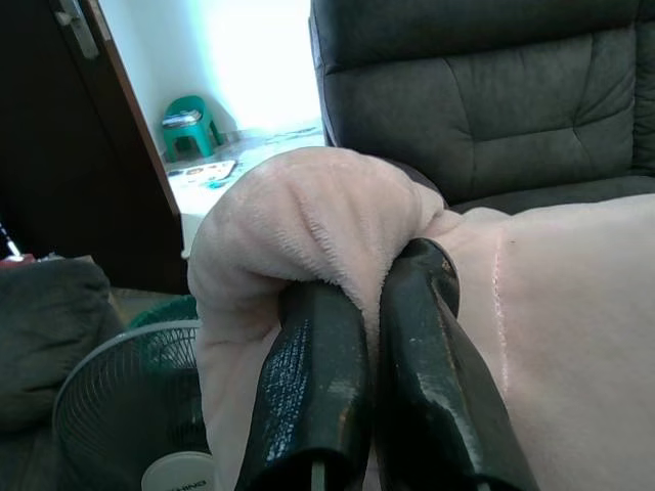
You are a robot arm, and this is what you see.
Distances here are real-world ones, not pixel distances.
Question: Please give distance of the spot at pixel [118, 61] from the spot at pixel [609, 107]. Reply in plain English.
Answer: Taking depth into account, the spot at pixel [118, 61] and the spot at pixel [609, 107] are 1227 millimetres apart.

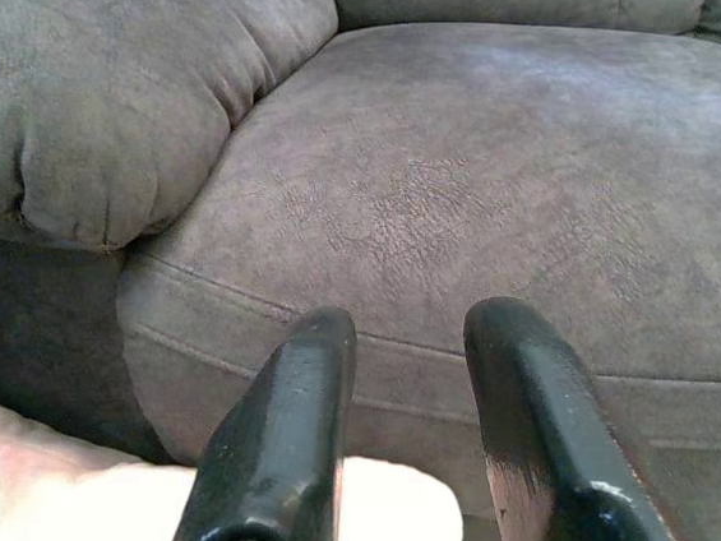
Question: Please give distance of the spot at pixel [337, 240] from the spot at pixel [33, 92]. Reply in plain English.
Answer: Taking depth into account, the spot at pixel [337, 240] and the spot at pixel [33, 92] are 150 millimetres apart.

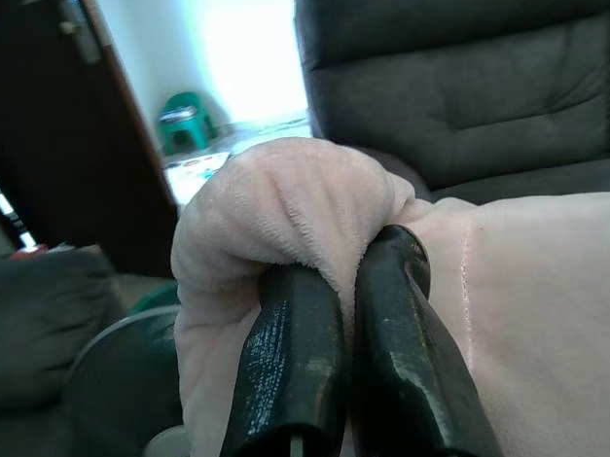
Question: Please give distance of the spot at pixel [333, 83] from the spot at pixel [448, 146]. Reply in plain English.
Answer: Taking depth into account, the spot at pixel [333, 83] and the spot at pixel [448, 146] are 302 millimetres apart.

